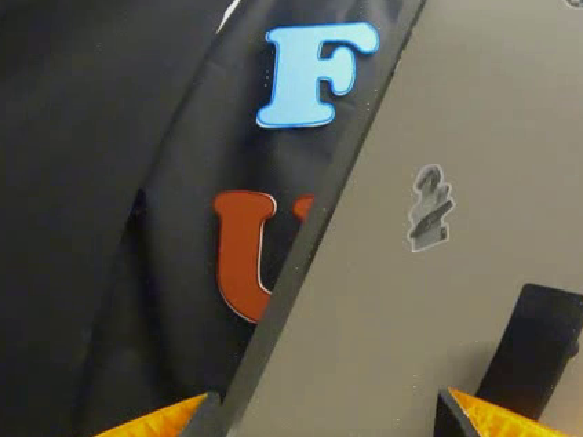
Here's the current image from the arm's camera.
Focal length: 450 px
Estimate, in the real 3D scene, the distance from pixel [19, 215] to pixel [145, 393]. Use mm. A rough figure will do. Approximately 551mm.
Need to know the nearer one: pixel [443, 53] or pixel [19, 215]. Pixel [443, 53].
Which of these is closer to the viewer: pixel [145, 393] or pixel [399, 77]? Pixel [399, 77].
